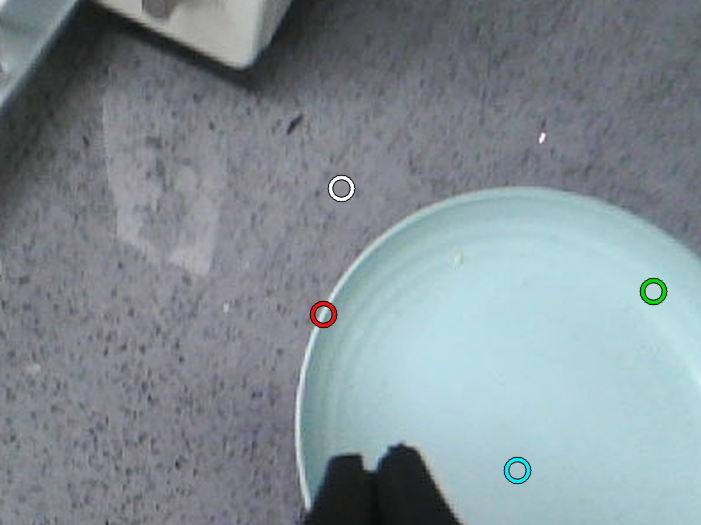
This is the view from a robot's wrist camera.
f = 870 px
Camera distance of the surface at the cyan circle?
335 mm.

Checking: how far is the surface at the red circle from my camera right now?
315 mm.

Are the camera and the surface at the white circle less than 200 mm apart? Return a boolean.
False

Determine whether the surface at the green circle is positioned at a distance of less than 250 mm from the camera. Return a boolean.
False

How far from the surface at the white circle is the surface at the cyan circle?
135 mm.

